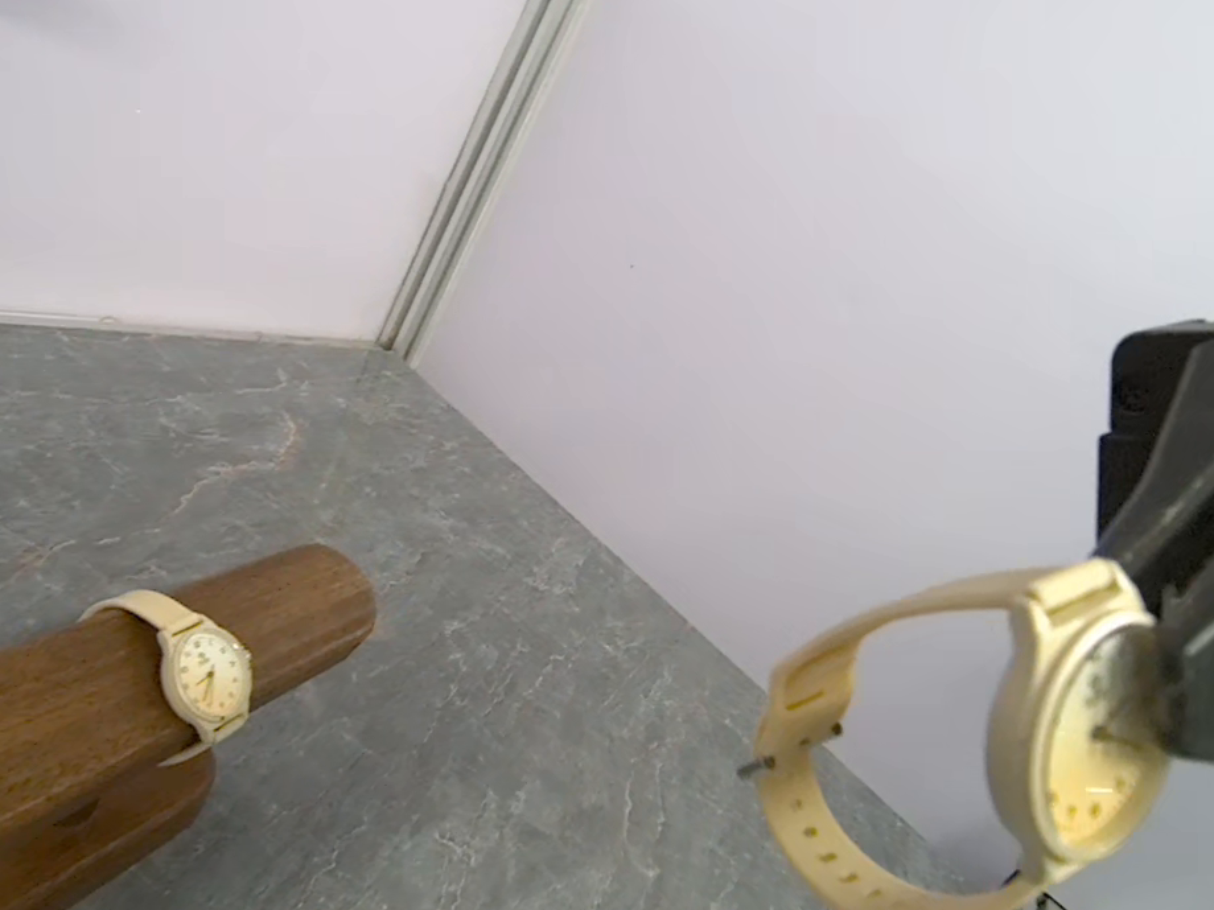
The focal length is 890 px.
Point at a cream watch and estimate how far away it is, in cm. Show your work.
Location: (208, 671)
Edge pixels: (140, 591), (225, 738)
Size in the image = sqrt((225 - 140)^2 + (738 - 591)^2) = 170 px
True size ≈ 5.6 cm
Distance = focal length * true size / size in the image = 890 * 5.6 / 170 = 29.3 cm
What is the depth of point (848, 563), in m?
0.72
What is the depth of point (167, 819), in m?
0.33
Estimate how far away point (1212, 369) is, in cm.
13.9
